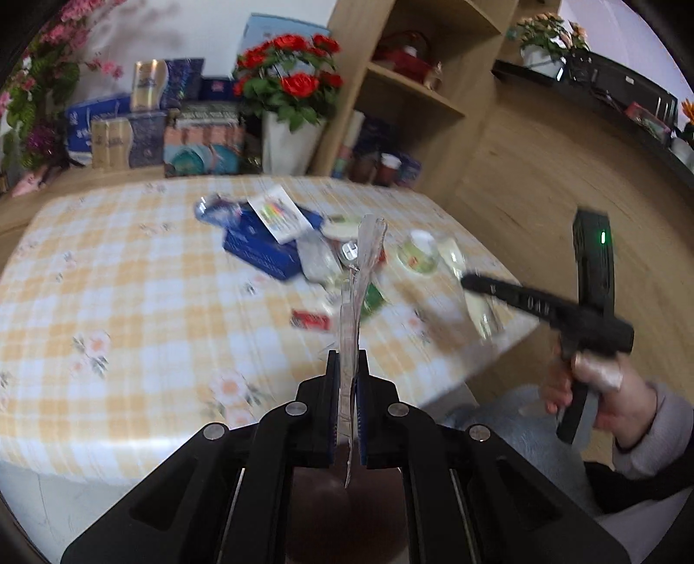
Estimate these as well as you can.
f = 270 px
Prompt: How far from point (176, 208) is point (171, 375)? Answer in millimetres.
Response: 340 millimetres

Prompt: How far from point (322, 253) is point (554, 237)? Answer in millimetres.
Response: 722 millimetres

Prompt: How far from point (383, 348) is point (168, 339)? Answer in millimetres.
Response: 260 millimetres

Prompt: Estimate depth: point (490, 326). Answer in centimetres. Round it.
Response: 27 centimetres

